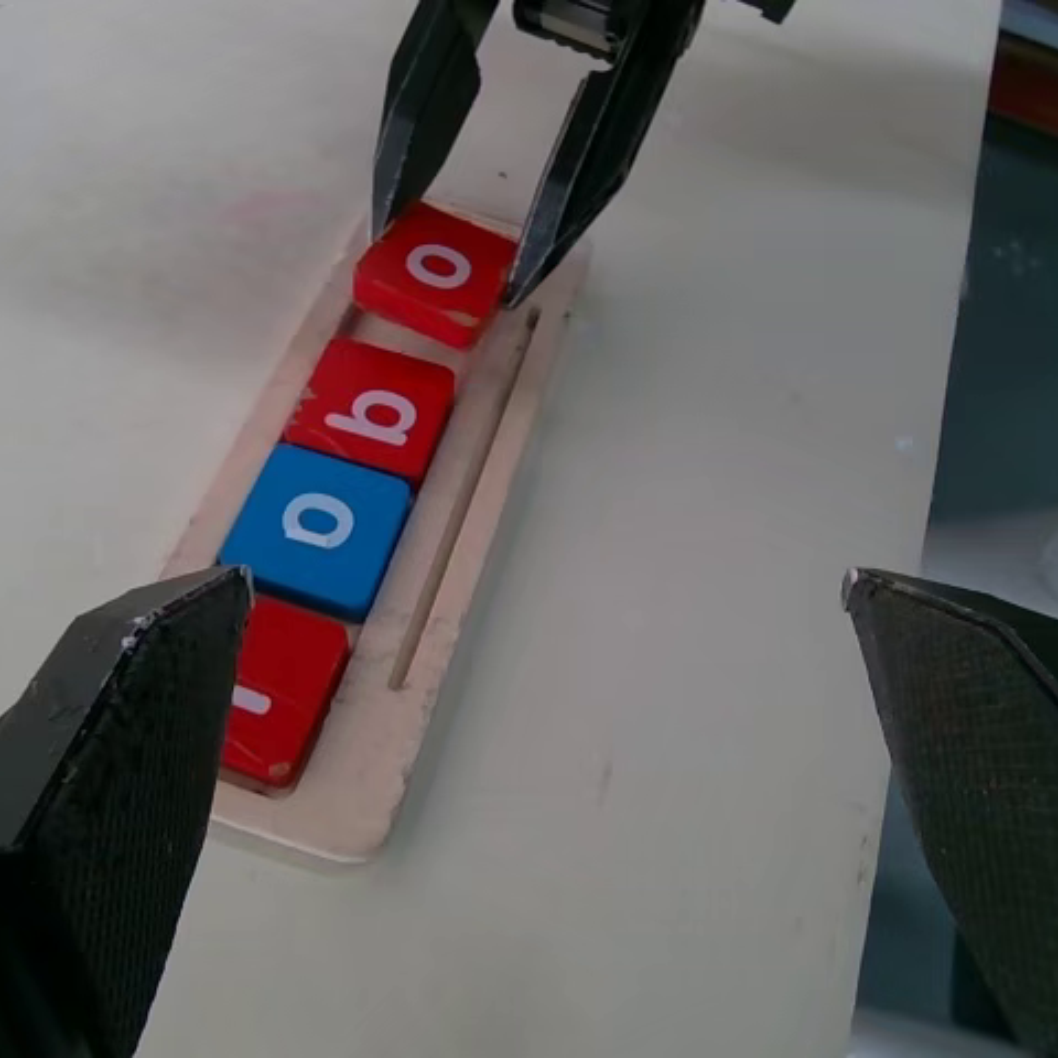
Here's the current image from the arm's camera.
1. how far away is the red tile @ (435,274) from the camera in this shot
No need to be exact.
19 cm.
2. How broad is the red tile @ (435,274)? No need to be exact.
3 cm.
